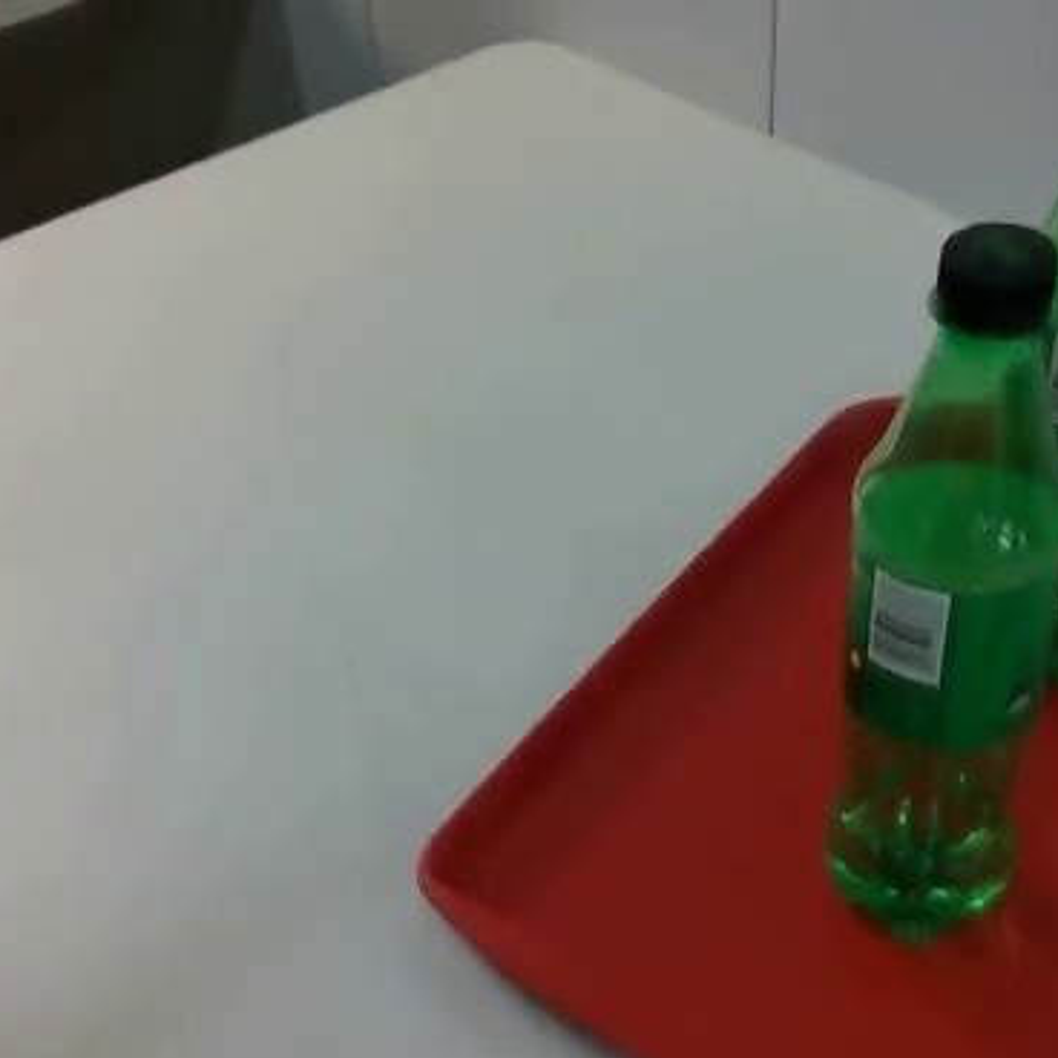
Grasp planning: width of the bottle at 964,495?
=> Roughly 57mm.
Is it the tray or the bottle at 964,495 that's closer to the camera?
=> The bottle is closer to the camera.
